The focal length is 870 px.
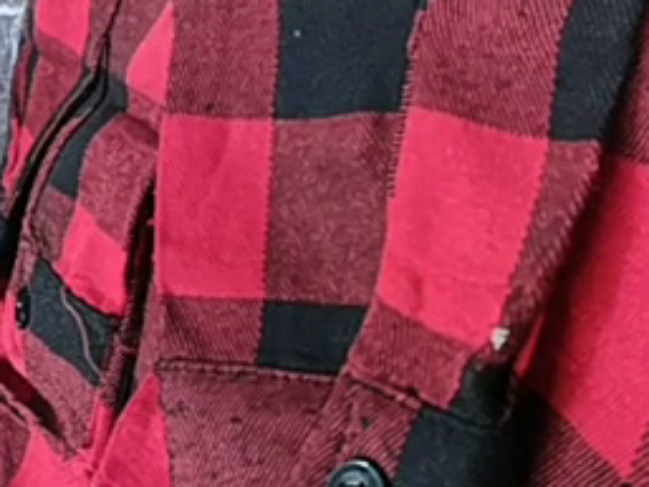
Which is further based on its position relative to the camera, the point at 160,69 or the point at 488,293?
the point at 160,69

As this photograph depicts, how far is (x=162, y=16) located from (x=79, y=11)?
3.8 centimetres

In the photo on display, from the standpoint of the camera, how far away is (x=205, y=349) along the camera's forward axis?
163mm

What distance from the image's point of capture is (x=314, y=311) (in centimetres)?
15.6

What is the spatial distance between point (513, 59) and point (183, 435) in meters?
0.09

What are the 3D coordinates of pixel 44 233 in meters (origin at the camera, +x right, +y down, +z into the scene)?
(-0.077, -0.003, 0.231)

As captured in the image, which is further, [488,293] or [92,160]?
[92,160]

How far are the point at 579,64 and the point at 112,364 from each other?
0.467 feet

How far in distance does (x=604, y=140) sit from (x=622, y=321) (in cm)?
2.5

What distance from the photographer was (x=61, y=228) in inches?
8.78

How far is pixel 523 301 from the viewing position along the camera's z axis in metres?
0.12

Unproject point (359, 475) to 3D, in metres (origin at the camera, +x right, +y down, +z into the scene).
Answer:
(0.005, 0.036, 0.132)

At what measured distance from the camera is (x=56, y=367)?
22.6 cm

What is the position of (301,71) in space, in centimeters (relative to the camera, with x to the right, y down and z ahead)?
(-0.5, -3.3, 16.4)

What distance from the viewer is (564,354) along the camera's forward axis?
0.12m

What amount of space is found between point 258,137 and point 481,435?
0.08m

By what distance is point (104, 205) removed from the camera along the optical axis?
0.685 ft

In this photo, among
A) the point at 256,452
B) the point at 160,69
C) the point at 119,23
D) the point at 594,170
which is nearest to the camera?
the point at 594,170

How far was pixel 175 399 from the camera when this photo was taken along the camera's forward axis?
0.16m

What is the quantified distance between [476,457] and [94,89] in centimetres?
15.5

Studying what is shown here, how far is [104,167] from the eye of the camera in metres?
0.21

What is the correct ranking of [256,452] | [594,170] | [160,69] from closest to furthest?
[594,170] < [256,452] < [160,69]

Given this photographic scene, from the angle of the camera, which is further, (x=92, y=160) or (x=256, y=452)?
(x=92, y=160)
